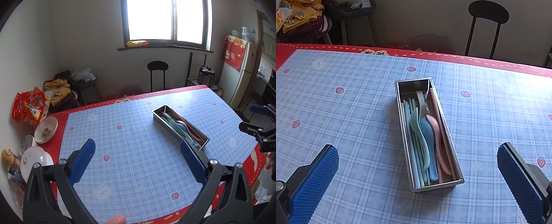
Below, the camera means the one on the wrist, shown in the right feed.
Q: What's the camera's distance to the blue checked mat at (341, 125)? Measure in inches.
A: 17.9 in
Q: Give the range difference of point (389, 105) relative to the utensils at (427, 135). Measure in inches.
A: 3.4 in
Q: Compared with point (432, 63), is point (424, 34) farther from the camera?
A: Yes
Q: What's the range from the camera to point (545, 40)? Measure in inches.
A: 45.7 in
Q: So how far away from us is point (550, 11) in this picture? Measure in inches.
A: 39.0 in
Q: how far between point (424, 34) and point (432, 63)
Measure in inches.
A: 31.5 in
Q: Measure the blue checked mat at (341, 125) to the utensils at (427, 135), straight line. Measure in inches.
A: 8.2 in
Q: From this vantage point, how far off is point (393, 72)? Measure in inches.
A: 22.9 in
